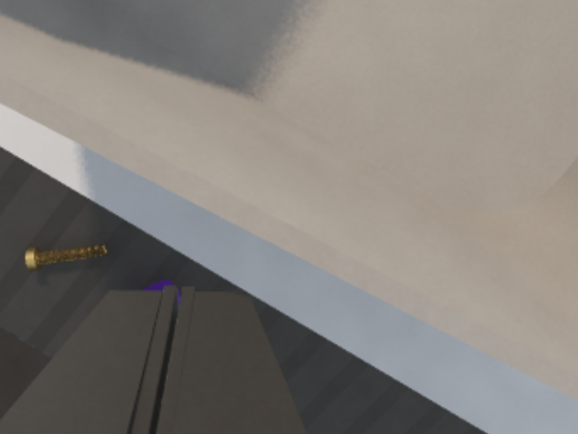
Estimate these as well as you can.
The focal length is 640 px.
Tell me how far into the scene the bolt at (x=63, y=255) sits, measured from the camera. approximately 5.9 in
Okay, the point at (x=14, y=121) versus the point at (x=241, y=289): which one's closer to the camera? the point at (x=14, y=121)
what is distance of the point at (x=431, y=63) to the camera approximately 5.6 in
